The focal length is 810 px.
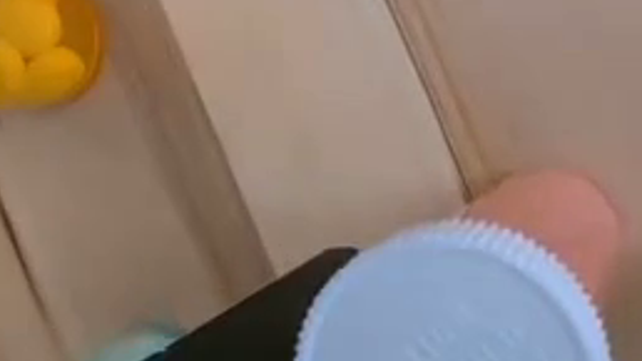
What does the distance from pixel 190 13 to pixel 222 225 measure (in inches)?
1.42

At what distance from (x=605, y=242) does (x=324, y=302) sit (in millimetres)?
58

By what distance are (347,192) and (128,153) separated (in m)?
0.041

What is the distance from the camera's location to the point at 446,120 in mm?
126

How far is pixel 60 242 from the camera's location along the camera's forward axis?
15.9cm

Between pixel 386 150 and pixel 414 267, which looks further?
pixel 386 150

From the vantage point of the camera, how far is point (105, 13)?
0.148 metres

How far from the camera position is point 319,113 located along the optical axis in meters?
0.135

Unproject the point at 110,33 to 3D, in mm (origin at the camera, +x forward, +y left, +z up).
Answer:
(148, 35, 25)

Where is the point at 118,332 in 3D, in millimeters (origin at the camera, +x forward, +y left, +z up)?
(157, 35, -27)

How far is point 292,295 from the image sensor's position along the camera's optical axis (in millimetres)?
92

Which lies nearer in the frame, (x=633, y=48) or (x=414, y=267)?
(x=414, y=267)

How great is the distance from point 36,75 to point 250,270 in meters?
0.046

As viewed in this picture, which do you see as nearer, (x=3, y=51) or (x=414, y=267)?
(x=414, y=267)

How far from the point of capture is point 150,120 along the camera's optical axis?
0.484ft

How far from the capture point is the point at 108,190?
0.153 meters

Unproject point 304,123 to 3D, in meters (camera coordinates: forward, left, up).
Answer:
(0.136, 0.002, 0.010)

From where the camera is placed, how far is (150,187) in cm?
15.0

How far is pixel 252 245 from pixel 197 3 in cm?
4.2

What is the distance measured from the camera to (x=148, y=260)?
0.152 m

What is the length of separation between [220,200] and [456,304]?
0.085 metres
